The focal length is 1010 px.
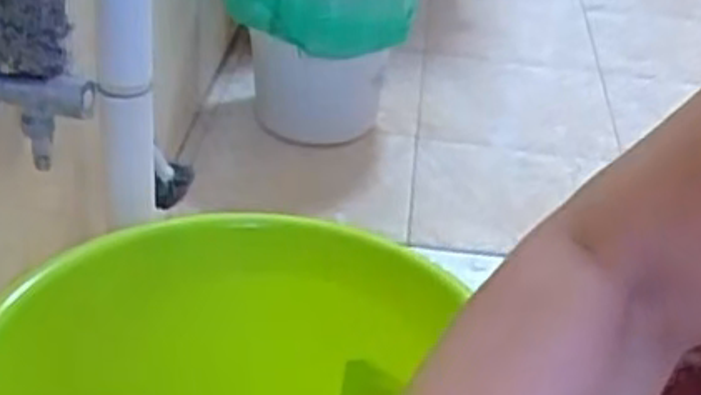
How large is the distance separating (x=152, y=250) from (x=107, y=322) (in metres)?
0.062

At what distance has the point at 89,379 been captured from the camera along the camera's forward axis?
0.703m

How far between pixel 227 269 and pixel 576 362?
1.350ft

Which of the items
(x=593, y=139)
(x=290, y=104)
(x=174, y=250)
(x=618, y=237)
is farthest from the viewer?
(x=593, y=139)

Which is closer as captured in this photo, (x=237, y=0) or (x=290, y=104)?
(x=237, y=0)

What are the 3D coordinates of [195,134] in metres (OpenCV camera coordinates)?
(-0.203, -0.083, 1.313)

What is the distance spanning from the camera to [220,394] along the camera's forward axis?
744 millimetres

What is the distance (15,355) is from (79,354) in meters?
0.041

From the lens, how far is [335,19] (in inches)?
48.45

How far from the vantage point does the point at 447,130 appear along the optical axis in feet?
4.756

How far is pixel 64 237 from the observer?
0.823 meters

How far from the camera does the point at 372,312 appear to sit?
2.435ft

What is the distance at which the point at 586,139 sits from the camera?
150.8cm

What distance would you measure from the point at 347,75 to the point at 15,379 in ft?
2.458

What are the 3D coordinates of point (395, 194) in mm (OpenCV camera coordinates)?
(60, -5, 1350)

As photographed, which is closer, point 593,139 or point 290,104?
point 290,104

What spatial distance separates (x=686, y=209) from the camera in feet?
1.011

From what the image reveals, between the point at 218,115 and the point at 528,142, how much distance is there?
44.8 cm

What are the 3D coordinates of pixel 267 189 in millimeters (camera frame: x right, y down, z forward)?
(-119, -12, 1438)

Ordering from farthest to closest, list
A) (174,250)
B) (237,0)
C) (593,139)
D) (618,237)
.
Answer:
(593,139) > (237,0) > (174,250) > (618,237)

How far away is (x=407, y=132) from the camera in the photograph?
1.495 metres

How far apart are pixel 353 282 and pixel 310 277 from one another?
33 millimetres
